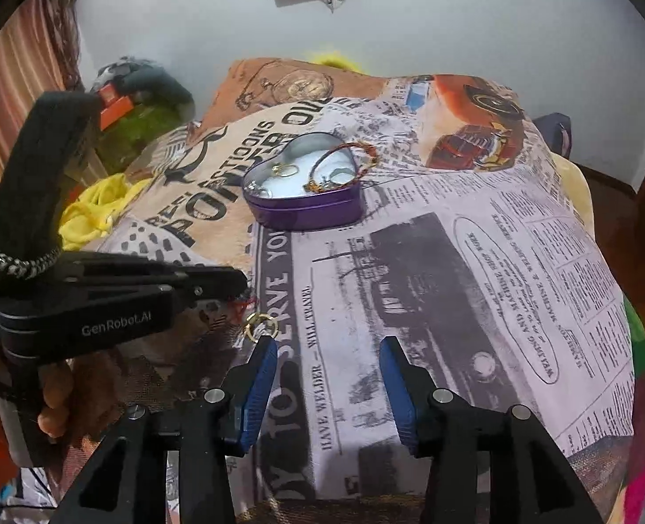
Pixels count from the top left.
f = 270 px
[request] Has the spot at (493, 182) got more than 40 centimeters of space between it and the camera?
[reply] no
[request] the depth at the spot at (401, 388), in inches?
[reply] 3.3 inches
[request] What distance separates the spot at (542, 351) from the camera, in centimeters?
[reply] 10.9 centimeters
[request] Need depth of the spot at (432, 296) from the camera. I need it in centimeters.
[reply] 14.9 centimeters
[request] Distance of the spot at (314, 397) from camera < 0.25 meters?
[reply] yes
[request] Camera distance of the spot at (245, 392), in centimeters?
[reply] 7.8 centimeters
